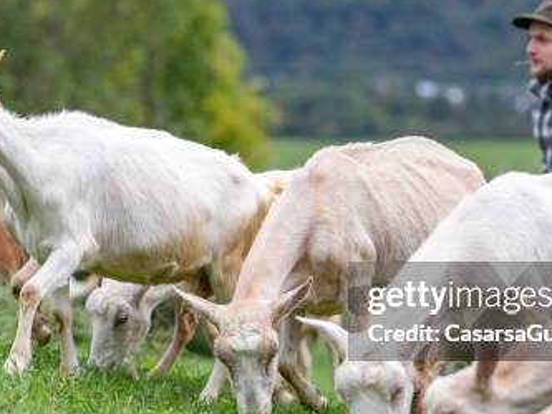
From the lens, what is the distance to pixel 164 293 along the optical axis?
452 inches

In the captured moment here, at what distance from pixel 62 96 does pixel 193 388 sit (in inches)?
1449

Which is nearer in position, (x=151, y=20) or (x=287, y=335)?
(x=287, y=335)

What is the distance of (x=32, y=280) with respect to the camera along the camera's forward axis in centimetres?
934

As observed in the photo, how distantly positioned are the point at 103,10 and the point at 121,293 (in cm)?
4705

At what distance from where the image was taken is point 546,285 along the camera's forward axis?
325 inches

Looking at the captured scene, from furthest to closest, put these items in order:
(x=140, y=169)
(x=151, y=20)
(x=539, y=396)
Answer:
(x=151, y=20) > (x=140, y=169) > (x=539, y=396)

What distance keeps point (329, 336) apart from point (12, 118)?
11.1 feet

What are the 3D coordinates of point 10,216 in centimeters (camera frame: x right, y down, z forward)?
(-213, 7, 1010)

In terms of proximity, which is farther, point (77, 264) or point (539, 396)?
point (77, 264)

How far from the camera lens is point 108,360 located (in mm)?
10762

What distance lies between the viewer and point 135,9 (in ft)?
191

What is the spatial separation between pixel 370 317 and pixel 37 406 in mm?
2311

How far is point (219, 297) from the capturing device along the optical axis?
10.7 meters

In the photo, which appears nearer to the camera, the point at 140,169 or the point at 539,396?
the point at 539,396

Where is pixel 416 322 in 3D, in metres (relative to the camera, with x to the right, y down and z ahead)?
(0.90, 0.73, 8.04)

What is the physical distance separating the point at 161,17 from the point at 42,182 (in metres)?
49.6

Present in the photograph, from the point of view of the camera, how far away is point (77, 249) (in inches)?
380

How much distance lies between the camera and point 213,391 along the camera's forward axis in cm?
998

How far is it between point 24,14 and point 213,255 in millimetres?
42103

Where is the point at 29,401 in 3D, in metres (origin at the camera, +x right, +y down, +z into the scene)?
(-1.60, 1.26, 8.12)

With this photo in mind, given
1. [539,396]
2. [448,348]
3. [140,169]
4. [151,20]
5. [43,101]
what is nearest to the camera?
[539,396]

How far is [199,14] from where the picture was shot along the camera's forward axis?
60.2 m
